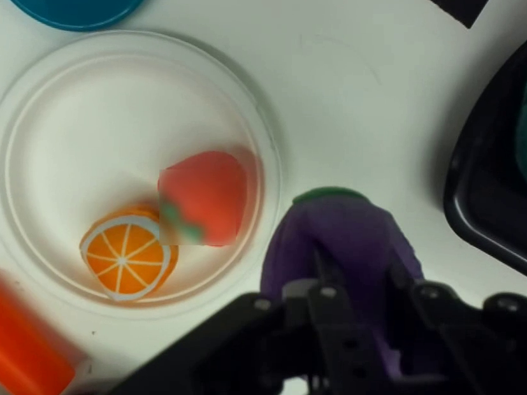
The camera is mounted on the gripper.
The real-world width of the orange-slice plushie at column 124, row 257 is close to 4.2 centimetres.
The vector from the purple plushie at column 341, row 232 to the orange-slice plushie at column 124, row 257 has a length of 14.8 centimetres.
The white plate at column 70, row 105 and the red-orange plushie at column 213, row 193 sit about 10.9 centimetres from each other.
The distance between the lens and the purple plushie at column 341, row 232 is 15.8 centimetres.
